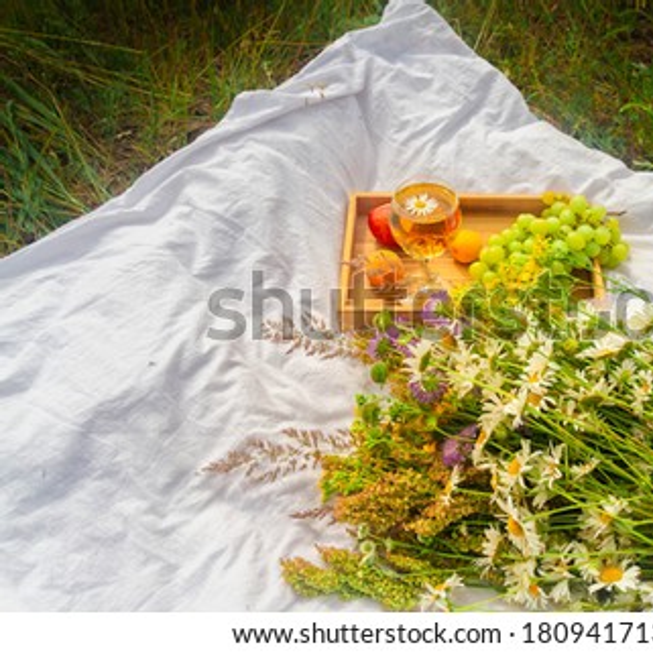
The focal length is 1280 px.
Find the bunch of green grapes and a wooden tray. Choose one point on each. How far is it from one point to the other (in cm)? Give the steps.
Bunch of green grapes: pixel (552, 243), depth ≈ 149.3 cm
Wooden tray: pixel (442, 267), depth ≈ 155.8 cm
Offset across the image ≈ 13.1 cm
Depth offset = 155.8 - 149.3 = 6.5 cm
Straight-line distance = √(offset across the image² + depth offset²) = √(13.1² + 6.5²) = 14.6 cm
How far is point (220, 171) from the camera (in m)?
1.580
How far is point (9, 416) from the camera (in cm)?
132.7
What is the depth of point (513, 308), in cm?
129.5
